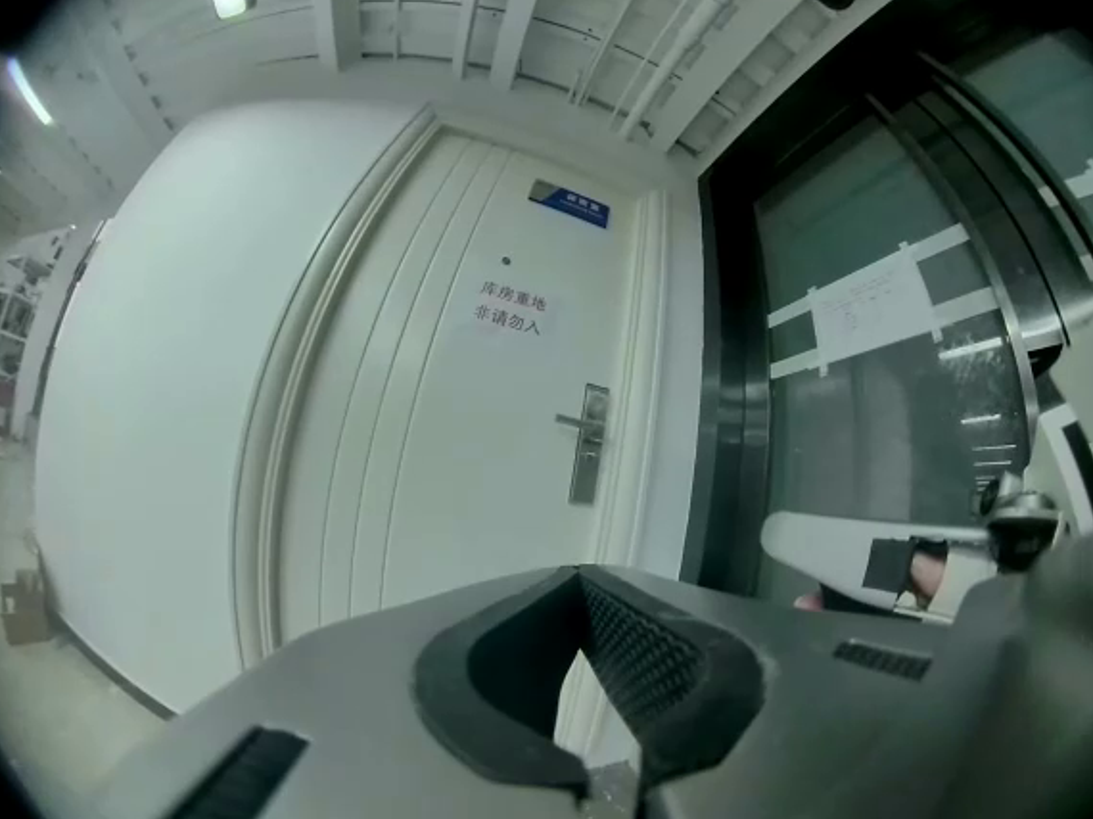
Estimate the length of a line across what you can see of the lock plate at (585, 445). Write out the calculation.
True span ≈ 32.7 cm
Edge pixels: (570, 501), (586, 387)
Span in pixels = √((586 − 570)² + (501 − 387)²) = 115 px
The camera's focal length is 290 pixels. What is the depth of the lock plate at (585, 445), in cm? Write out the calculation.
Depth = focal length × true span ÷ span in pixels = 290 × 32.7 ÷ 115 = 82.5 cm
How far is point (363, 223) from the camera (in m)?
0.621
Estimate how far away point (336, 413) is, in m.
0.606
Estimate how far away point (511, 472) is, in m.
0.739
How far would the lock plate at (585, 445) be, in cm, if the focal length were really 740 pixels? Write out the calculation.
Depth = focal length × true span ÷ span in pixels = 740 × 32.7 ÷ 115 = 210.4 cm
